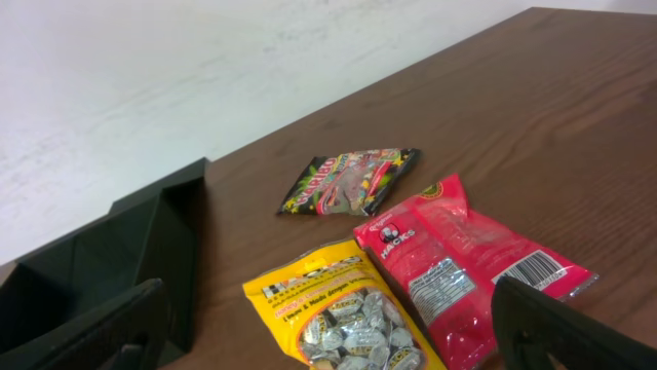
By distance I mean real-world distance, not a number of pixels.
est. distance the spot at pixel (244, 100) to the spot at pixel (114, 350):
22 inches
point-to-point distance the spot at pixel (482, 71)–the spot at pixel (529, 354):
20 inches
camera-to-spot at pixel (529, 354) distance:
3 inches
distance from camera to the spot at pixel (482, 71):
20 inches
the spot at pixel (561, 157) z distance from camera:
13 inches
